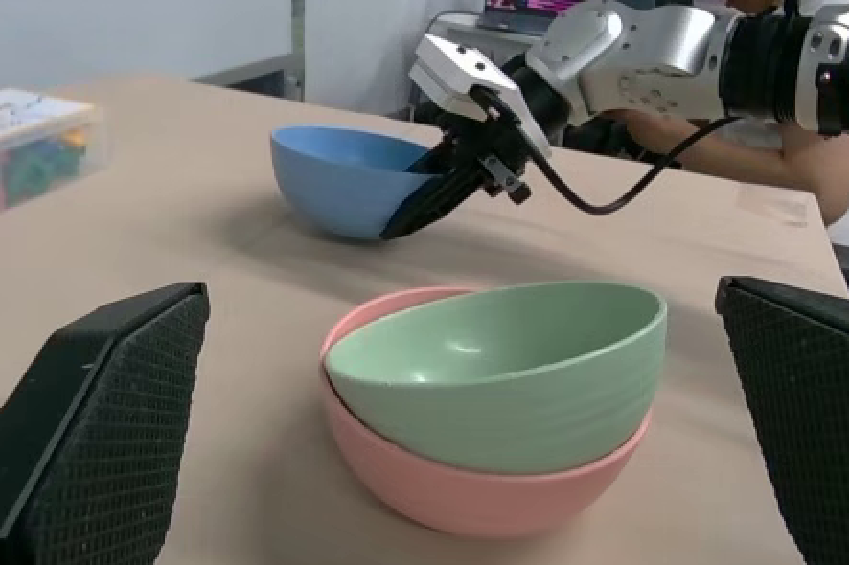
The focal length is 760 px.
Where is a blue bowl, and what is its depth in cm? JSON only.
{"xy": [342, 179], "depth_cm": 46.4}
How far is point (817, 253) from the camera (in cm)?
55.5
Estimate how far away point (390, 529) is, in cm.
28.4
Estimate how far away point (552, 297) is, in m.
0.34
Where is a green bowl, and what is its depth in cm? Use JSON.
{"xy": [524, 380], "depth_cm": 23.1}
